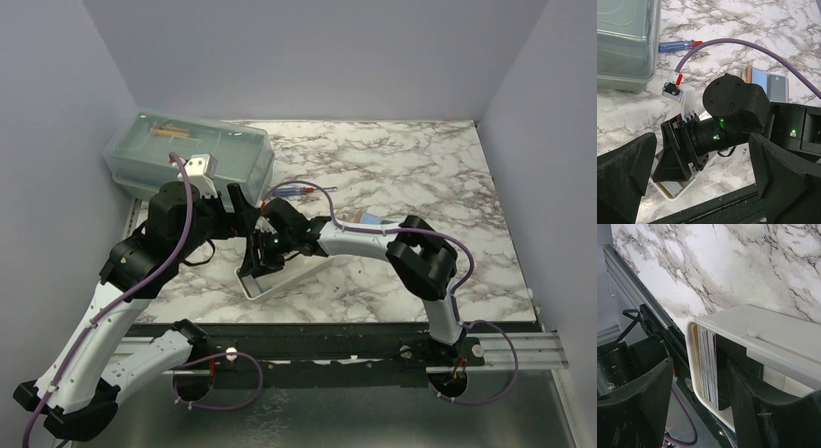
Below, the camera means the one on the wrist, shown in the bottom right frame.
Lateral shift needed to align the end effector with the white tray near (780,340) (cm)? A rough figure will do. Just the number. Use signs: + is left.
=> -5
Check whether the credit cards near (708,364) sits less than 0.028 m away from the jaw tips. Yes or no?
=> yes
